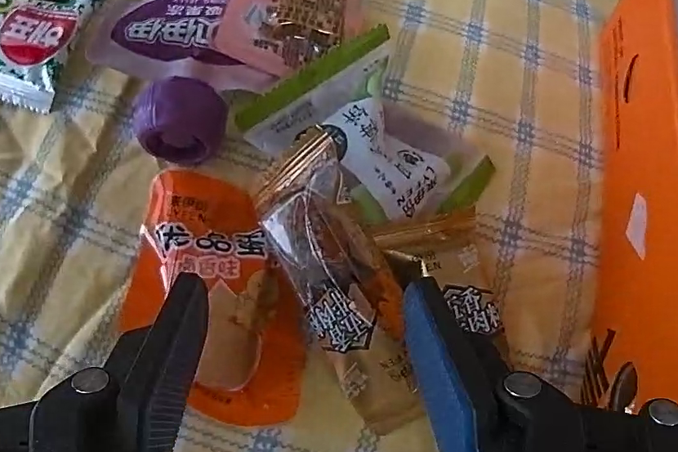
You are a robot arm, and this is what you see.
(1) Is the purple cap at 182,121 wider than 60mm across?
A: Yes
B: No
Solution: B
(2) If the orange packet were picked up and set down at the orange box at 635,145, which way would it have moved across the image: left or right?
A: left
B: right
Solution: B
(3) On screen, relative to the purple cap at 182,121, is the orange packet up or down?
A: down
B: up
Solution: A
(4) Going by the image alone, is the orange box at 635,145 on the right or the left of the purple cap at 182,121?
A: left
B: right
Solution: B
